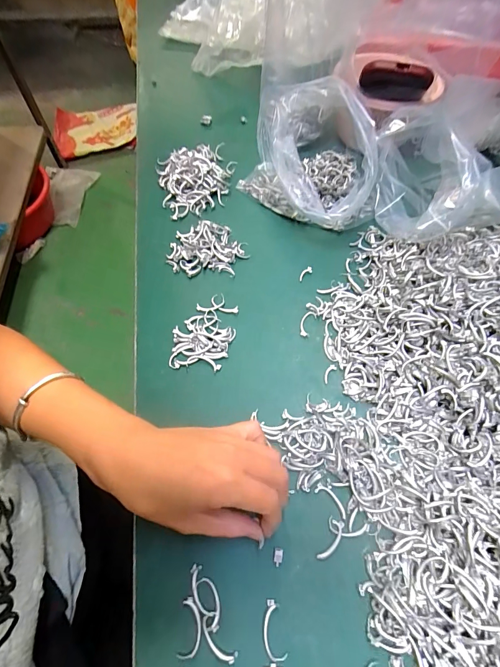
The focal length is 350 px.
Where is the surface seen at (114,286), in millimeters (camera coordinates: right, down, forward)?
(-494, -171, 1279)

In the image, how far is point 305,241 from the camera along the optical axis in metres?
0.435

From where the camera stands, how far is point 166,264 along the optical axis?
1.323 ft

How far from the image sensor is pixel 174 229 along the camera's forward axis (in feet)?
1.408

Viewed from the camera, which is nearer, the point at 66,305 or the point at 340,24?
the point at 340,24

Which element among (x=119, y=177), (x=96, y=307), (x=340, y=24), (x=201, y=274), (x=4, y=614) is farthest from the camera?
(x=119, y=177)

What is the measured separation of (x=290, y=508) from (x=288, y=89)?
0.429m

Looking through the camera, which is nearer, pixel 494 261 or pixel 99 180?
pixel 494 261

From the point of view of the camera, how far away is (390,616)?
0.234 m

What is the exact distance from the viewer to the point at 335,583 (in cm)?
24.9

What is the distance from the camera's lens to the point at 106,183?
5.219ft

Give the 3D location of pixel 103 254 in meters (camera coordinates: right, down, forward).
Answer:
(-0.563, -0.303, 1.354)

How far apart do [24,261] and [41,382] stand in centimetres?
130.2

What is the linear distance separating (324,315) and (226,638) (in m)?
0.277

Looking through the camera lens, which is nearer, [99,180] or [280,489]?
[280,489]

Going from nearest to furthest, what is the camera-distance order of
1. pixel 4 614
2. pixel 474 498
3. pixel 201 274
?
pixel 4 614
pixel 474 498
pixel 201 274

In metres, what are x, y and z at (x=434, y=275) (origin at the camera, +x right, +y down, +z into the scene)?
(0.177, -0.055, 0.339)

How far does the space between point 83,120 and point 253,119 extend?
167.0 centimetres

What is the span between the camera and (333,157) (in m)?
0.431

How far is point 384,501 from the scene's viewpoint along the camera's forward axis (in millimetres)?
271

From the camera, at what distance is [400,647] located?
0.229 meters

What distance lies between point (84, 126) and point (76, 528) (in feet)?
6.467

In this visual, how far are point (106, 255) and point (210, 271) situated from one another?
3.613 ft
